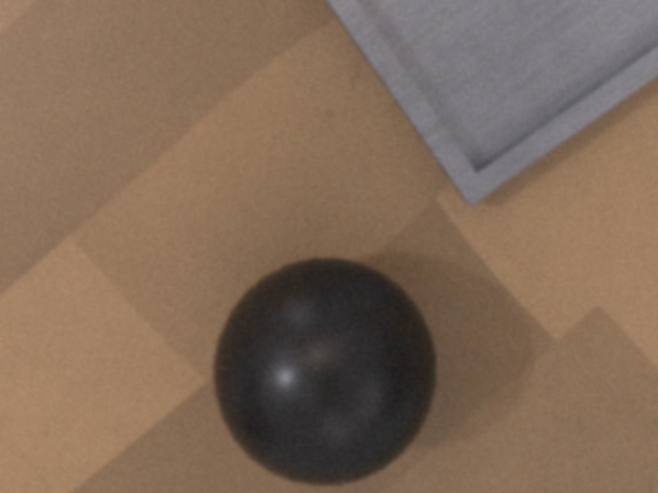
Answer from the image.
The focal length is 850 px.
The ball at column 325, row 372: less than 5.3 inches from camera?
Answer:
Nope.
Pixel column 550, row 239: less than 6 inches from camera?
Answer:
Nope.
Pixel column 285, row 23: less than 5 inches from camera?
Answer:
Nope.
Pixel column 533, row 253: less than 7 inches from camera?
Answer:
Nope.
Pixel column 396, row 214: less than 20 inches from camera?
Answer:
Yep.
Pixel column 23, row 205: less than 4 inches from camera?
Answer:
Nope.
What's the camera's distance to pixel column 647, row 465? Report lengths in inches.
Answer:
~10.1 inches.
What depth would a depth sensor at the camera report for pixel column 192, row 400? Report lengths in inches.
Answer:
~9.9 inches.
